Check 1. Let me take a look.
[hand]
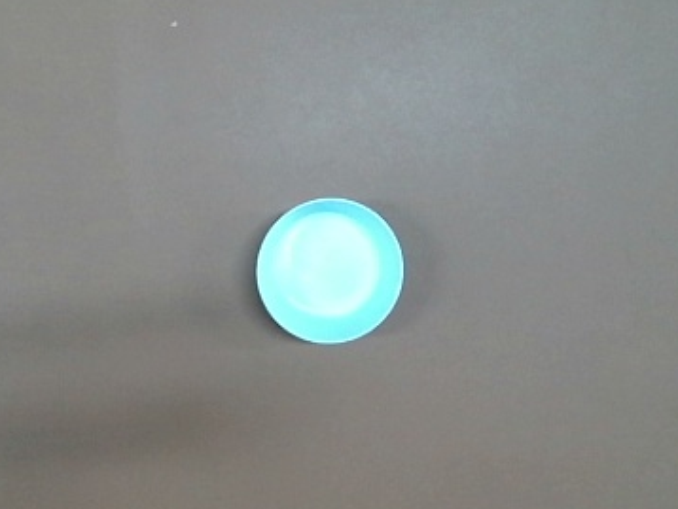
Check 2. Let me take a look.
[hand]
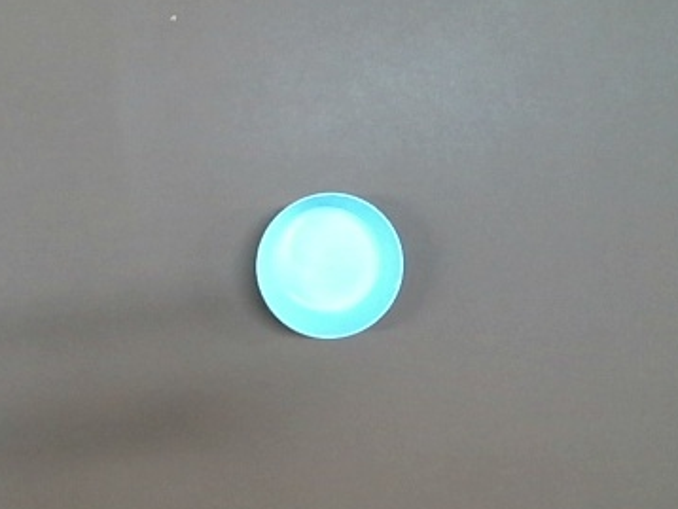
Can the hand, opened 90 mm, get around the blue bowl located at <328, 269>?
no
